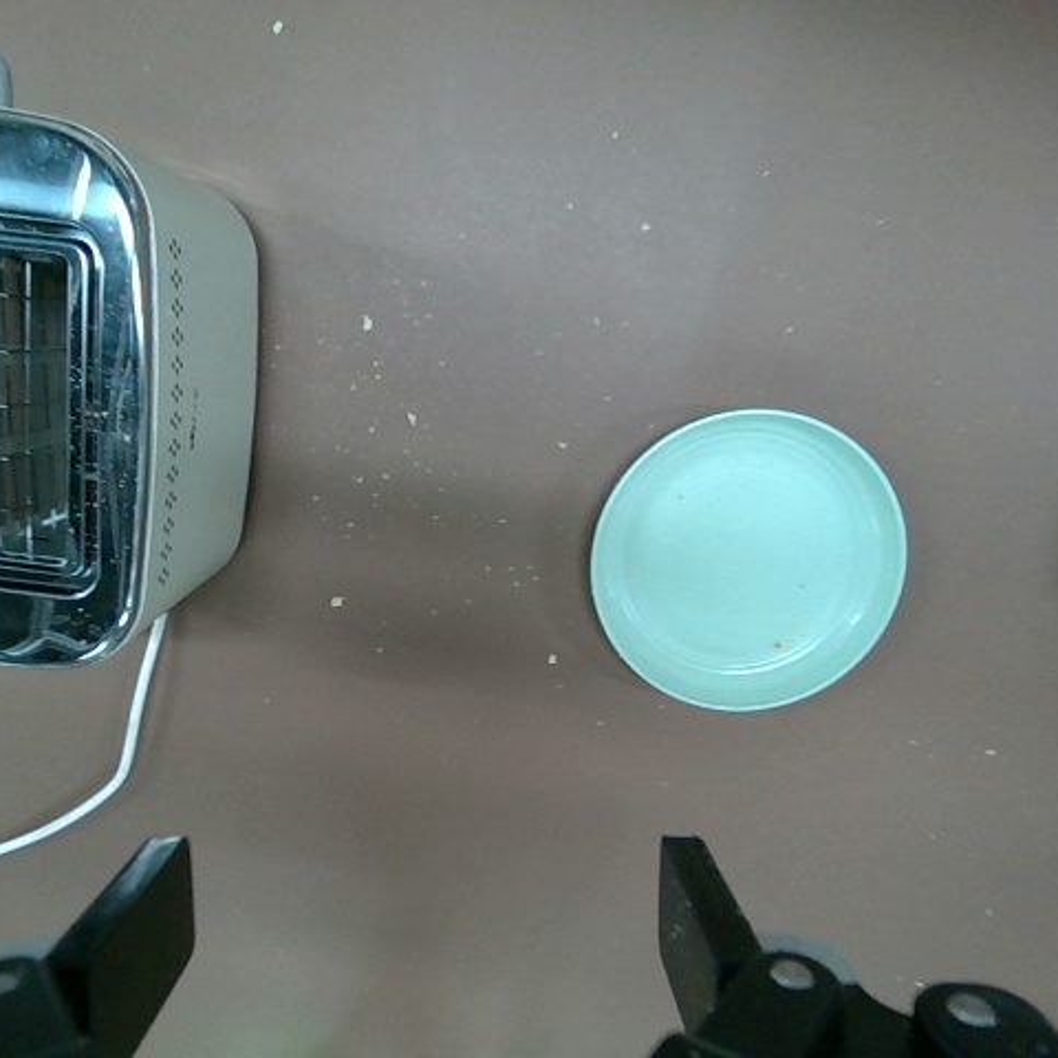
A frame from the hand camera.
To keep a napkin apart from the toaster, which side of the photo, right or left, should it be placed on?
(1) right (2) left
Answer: (1)
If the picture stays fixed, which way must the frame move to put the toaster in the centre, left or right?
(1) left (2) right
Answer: (1)
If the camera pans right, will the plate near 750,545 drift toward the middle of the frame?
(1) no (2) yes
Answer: (2)
